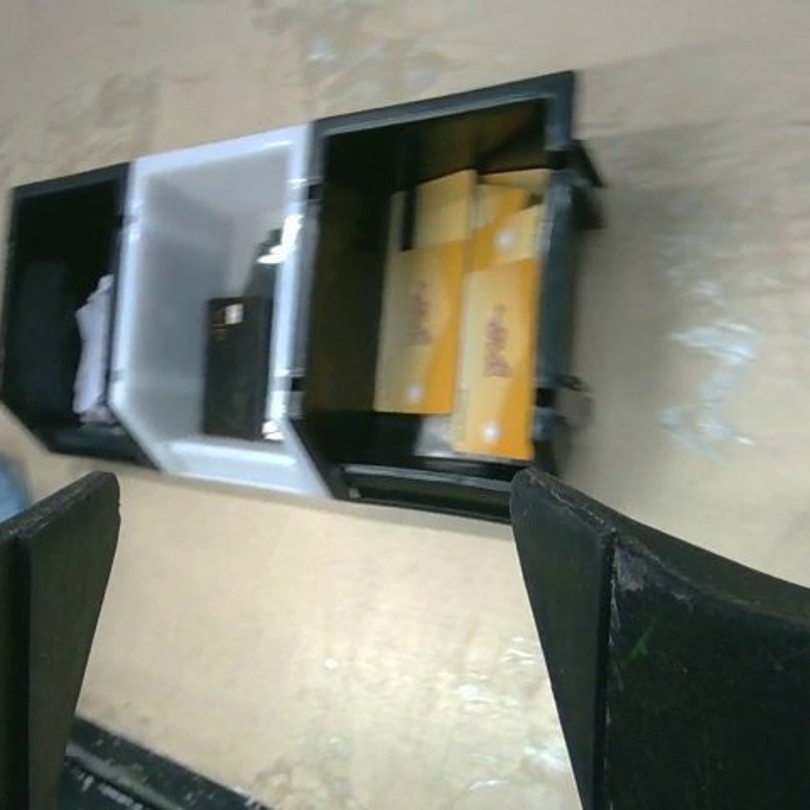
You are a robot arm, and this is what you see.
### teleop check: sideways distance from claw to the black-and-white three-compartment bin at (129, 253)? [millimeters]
left: 105

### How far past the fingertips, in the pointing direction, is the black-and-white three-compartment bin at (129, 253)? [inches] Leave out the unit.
8.8

